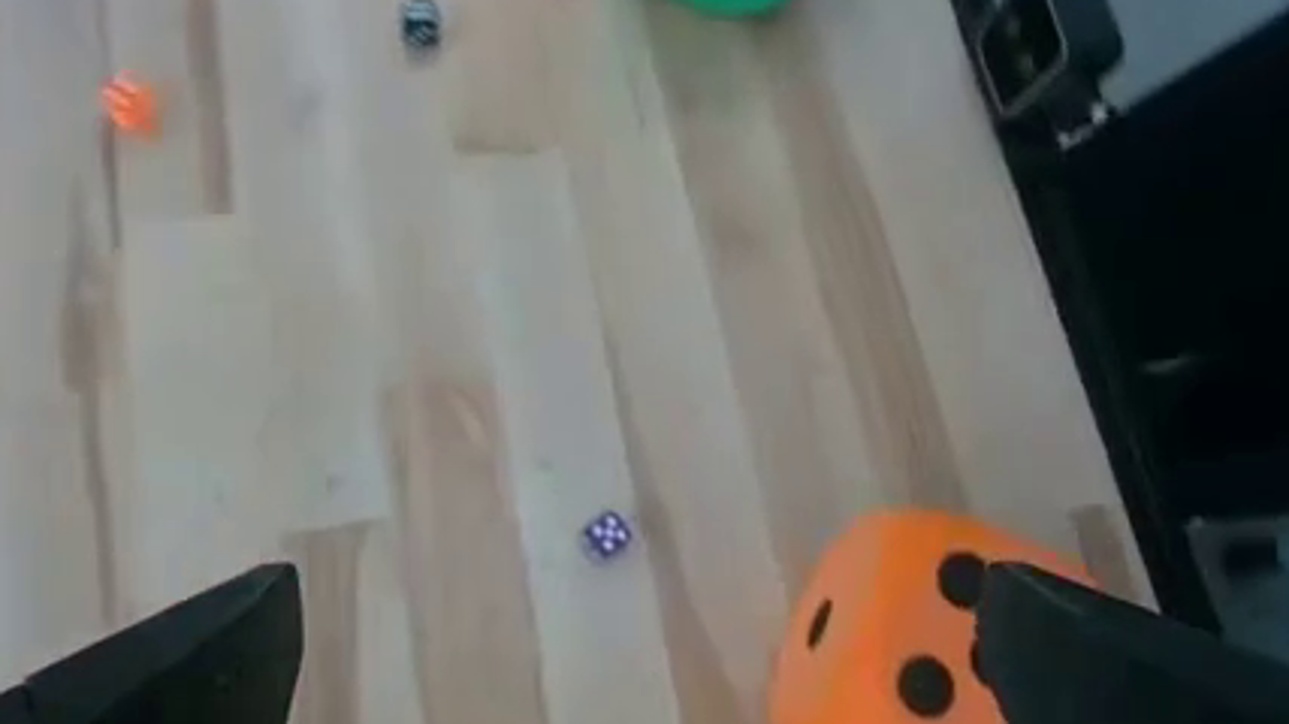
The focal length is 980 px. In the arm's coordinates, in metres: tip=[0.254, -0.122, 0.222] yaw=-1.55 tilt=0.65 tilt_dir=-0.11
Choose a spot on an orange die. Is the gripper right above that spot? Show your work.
Orange die: at (882, 701)
Where the gripper would land: (524, 681)
Error right in the image ≈ 0.094 m
Error up in the image ≈ -0.008 m
Image right, in the arm's axes = (cos(yaw), sin(yaw)) = (cos(-1.55), sin(-1.55)) = (0.021, -1.000)
Image up, in the arm's axes = (-sin(yaw), cos(yaw)) = (1.000, 0.021)
Move = error right · image right + error up · image up = 0.094 · (0.021, -1.000) + (-0.008) · (1.000, 0.021) = (-0.006, -0.094) m
Goal = tip + move = (0.254, -0.122) + (-0.006, -0.094) = (0.248, -0.216) m
Length of the move = √((-0.006)² + (-0.094)²) = 0.094 m
Lined up (within 0.02 m)? 0.094 ≥ 0.02, so no
